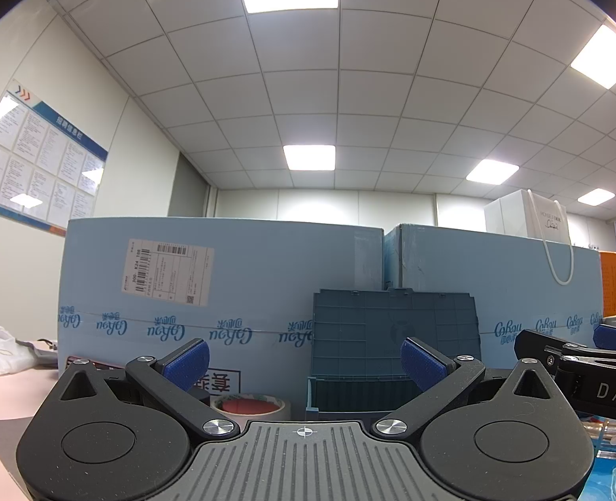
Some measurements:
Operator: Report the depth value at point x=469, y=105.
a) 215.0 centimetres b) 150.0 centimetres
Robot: a
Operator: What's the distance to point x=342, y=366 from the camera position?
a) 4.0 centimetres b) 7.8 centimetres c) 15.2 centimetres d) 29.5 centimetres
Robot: d
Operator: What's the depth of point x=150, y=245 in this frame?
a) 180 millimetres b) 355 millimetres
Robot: b
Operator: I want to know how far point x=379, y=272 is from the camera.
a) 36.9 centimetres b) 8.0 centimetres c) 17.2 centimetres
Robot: a
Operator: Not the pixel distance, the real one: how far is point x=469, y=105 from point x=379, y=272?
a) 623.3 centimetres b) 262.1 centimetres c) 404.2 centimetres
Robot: b
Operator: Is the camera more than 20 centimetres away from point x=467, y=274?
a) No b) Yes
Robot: b
